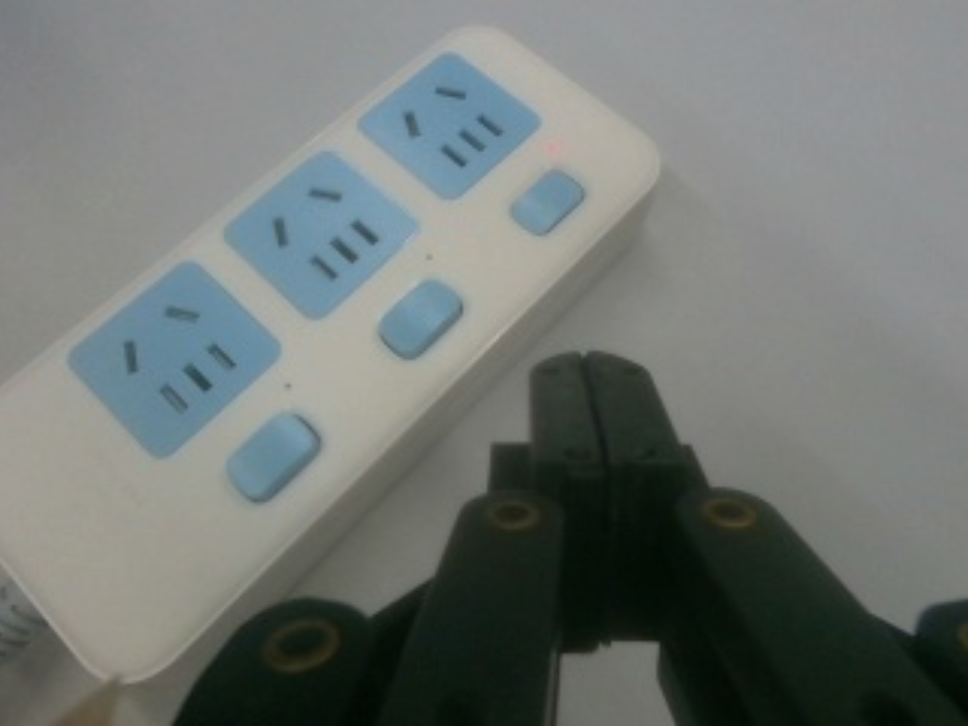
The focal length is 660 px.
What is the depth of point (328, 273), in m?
0.149
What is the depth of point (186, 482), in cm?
13.3
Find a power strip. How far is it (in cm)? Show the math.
Position in the image: (158, 473)
Endpoints: (22, 586), (612, 113)
Size in pixels = √((612 − 22)² + (586 − 113)²) = 756 px
Actual size ≈ 16.5 cm
Depth = focal length × actual size ÷ size in pixels = 660 × 16.5 ÷ 756 = 14.4 cm
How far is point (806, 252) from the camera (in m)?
0.188
